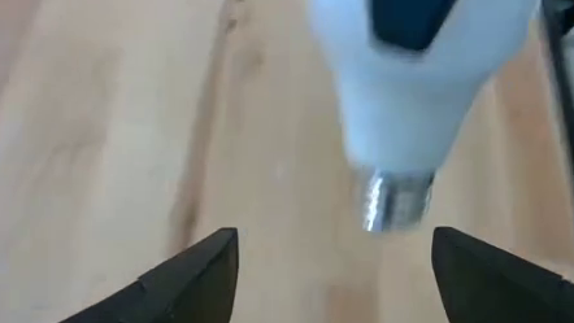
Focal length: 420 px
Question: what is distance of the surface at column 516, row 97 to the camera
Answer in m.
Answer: 0.280 metres

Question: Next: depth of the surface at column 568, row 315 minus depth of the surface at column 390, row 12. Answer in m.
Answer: -0.024 metres

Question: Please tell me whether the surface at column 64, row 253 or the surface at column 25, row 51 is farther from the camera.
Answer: The surface at column 25, row 51

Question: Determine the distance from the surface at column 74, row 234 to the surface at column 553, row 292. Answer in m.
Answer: 0.164 metres

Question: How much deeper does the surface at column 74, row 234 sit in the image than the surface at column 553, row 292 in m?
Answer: 0.102 metres

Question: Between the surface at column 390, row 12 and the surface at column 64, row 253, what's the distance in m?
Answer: 0.150 metres

